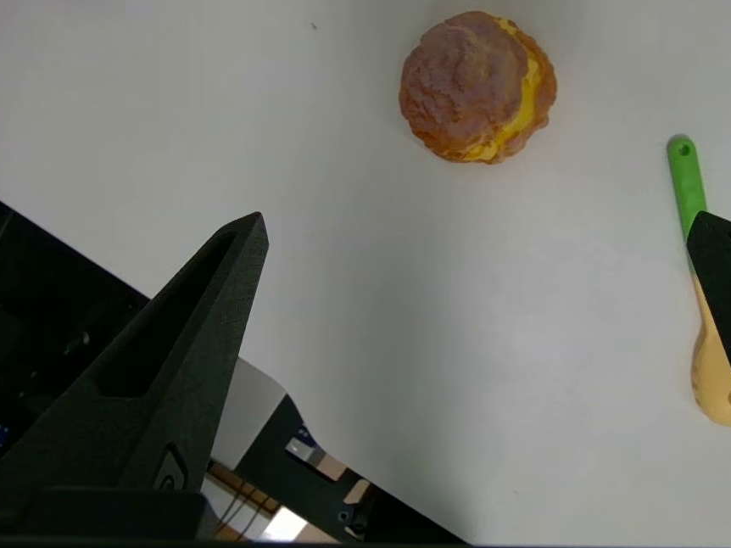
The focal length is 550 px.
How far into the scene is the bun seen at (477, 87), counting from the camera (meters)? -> 0.251 m
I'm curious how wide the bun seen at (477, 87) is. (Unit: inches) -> 2.8 in
